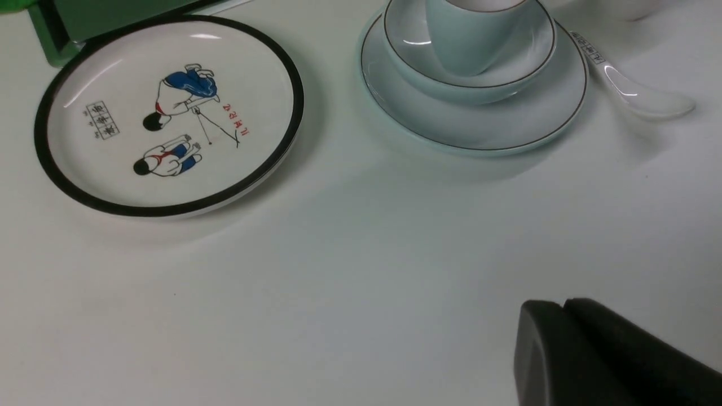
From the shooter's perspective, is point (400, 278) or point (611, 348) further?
point (400, 278)

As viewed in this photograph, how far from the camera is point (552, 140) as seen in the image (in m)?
0.391

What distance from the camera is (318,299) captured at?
1.059ft

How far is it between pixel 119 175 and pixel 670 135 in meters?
0.412

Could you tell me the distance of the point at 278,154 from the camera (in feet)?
1.150

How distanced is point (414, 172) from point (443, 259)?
0.071 m

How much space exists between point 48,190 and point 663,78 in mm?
486

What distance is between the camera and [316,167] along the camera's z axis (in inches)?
14.73

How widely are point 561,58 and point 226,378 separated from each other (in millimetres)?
348

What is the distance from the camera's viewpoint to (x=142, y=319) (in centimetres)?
31.5

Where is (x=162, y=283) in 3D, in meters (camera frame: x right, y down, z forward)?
(-0.128, 0.048, 0.326)

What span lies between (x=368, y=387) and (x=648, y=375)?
0.744 feet

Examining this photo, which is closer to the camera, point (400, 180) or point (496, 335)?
point (496, 335)

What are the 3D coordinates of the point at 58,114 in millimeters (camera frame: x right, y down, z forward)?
(-221, -69, 373)

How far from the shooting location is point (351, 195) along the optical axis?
363 millimetres

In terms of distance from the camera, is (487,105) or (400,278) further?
(487,105)

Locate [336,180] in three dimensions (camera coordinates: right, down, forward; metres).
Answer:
(-0.019, -0.021, 0.369)

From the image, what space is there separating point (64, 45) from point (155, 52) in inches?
3.34

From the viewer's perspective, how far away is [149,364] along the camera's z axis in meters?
0.301

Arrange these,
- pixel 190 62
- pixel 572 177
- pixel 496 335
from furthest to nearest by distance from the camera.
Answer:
1. pixel 190 62
2. pixel 572 177
3. pixel 496 335

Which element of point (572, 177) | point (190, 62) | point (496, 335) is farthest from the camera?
point (190, 62)

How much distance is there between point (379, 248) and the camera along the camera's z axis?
342 millimetres

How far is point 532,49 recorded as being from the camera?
387mm
